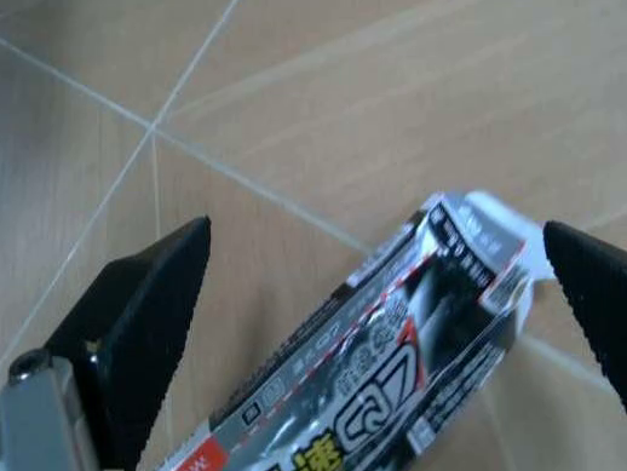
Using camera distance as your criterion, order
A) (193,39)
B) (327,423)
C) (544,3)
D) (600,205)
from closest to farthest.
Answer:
(327,423) < (600,205) < (544,3) < (193,39)

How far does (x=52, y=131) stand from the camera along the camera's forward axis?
0.268m

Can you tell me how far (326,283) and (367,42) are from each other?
0.399 feet

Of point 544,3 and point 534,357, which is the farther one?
point 544,3

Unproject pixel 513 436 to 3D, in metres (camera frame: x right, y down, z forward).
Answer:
(0.082, 0.062, 0.155)

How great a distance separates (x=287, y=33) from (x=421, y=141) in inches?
4.29

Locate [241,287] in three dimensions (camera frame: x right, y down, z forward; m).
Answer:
(-0.036, 0.020, 0.202)

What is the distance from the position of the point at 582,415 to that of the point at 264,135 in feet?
0.618

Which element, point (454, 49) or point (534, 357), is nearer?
point (534, 357)

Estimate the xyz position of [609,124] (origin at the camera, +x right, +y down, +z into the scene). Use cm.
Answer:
(15.4, -4.3, 19.0)

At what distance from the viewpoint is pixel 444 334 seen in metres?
0.149

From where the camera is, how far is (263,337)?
0.190 m

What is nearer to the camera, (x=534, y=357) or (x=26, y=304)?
(x=534, y=357)

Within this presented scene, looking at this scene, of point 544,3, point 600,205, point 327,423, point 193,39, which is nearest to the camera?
point 327,423

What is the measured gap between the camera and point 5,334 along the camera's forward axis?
0.723 ft

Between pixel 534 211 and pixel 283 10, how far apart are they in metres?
0.185

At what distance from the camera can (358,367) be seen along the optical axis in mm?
149

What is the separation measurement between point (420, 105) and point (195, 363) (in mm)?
158

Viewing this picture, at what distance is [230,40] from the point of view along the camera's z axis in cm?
26.4

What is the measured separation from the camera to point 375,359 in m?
0.150

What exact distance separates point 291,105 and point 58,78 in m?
0.178

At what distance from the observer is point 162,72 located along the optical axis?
266 mm

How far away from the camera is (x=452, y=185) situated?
0.197 meters
